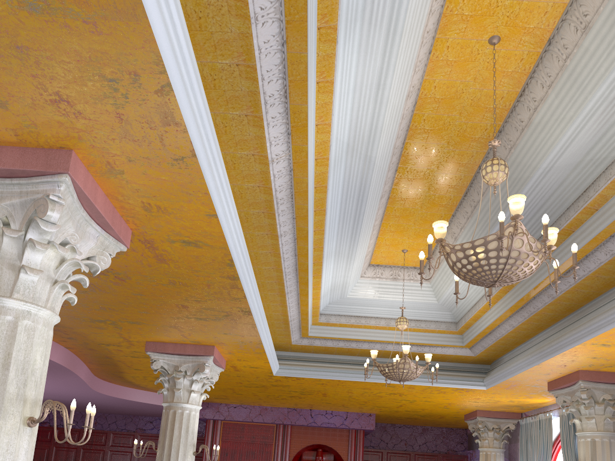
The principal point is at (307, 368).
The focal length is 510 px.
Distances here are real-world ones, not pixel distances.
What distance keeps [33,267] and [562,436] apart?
383 inches

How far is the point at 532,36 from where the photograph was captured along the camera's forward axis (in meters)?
4.06

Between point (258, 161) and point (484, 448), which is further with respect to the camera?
point (484, 448)

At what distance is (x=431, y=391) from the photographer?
33.6ft

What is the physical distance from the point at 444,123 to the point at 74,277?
12.4 feet

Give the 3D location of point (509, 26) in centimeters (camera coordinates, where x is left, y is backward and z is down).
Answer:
(-157, -399, -265)

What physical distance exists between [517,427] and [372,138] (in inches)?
384

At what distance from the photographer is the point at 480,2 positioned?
381 cm

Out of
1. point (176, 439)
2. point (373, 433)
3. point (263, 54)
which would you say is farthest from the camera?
point (373, 433)

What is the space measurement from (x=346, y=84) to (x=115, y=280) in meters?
2.90

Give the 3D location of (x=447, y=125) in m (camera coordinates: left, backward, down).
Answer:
(-1.39, -5.13, -2.43)

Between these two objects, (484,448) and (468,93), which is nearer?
(468,93)

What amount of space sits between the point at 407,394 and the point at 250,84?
827 cm

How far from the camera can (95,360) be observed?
31.2ft

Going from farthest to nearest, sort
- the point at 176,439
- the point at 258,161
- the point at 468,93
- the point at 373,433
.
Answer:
the point at 373,433
the point at 176,439
the point at 468,93
the point at 258,161

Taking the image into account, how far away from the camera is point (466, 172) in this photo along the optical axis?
19.3 feet

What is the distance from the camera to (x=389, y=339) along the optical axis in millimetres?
9259

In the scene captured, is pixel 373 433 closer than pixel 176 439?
No

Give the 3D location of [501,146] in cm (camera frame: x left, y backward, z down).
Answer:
(-197, -523, -226)

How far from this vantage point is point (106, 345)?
8220 mm

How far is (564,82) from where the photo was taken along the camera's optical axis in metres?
4.15

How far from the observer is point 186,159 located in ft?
10.2

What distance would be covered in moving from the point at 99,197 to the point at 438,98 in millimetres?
3231
